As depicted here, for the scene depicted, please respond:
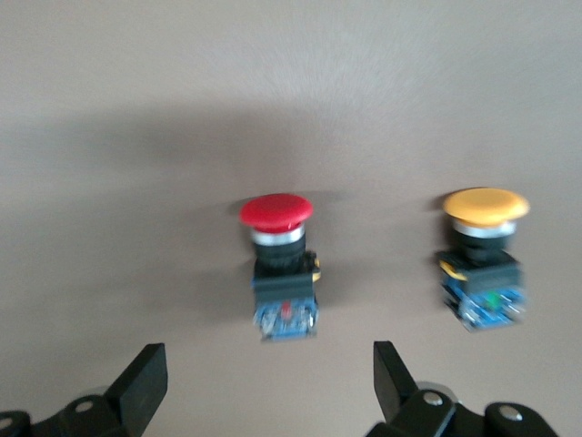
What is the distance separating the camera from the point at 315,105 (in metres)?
0.184

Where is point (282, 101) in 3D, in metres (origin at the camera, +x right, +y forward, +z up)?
(-0.006, 0.183, 0.061)

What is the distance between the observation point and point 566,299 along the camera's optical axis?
23.1 cm

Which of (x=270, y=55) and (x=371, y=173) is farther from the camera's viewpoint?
(x=371, y=173)

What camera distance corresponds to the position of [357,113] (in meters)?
0.187

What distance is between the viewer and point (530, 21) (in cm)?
17.7

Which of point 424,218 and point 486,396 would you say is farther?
point 486,396

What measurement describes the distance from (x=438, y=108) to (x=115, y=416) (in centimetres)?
19.7

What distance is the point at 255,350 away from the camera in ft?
0.748

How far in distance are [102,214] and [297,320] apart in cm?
12.3

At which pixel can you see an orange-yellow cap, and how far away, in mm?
(486,206), 186 mm

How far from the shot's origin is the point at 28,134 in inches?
7.04

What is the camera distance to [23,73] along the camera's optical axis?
170 millimetres

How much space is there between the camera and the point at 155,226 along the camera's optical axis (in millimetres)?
199

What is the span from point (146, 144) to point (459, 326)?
0.223m

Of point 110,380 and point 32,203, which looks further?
point 110,380

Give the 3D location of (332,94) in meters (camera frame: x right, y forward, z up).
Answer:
(0.020, 0.183, 0.065)
